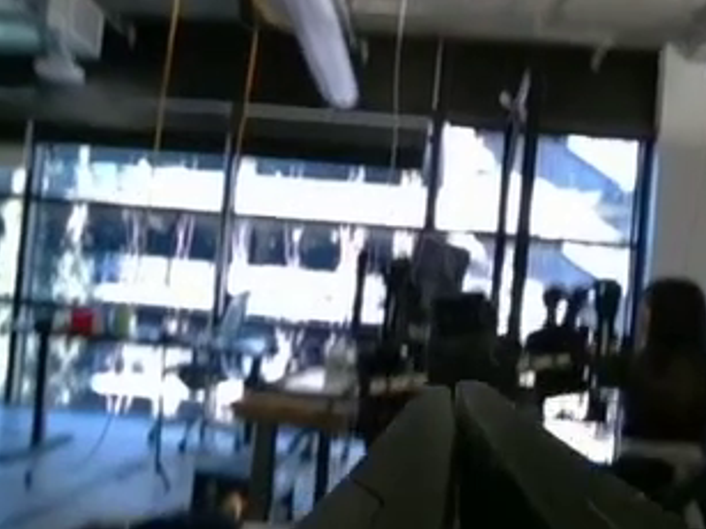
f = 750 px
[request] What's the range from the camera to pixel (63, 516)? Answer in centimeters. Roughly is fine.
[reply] approx. 363 cm
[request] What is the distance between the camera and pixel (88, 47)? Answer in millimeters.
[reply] approx. 5188 mm
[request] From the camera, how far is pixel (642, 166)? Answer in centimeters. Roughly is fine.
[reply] approx. 477 cm
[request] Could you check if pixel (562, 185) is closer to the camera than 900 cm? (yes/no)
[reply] yes
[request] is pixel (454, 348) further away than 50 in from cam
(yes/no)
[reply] no
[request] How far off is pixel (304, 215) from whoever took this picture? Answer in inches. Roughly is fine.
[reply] approx. 196 in
